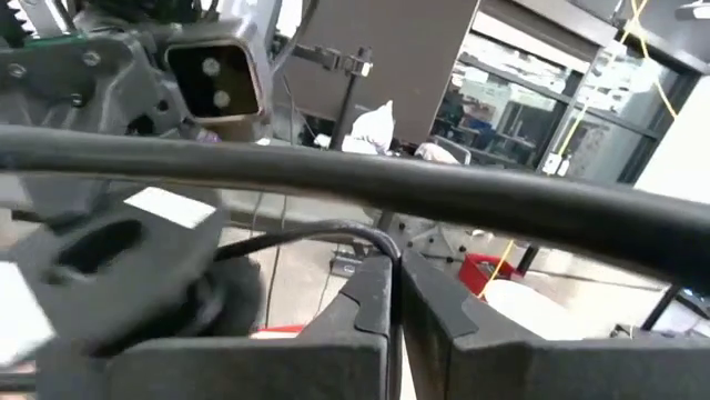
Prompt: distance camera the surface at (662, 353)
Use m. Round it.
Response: It's 0.03 metres away.

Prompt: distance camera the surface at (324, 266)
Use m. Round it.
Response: It's 2.53 metres away.

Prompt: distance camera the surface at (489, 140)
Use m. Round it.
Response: It's 3.89 metres away.

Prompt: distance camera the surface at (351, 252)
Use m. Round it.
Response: It's 2.74 metres away.

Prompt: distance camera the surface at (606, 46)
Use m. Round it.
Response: It's 3.51 metres away.

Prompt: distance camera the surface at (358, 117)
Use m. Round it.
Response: It's 3.24 metres away.

